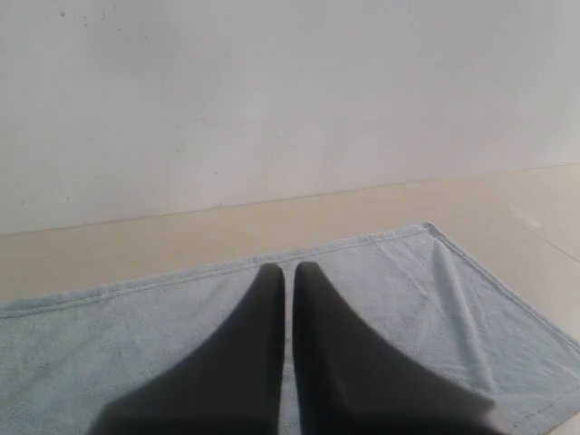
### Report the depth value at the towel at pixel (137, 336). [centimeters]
47.5 centimeters

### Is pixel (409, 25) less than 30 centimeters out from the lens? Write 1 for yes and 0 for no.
0

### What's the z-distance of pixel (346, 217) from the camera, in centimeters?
78.1 centimeters

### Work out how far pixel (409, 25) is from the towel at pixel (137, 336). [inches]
23.5 inches

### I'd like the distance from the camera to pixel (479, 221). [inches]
34.2 inches

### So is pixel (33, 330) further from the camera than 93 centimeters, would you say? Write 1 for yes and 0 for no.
0

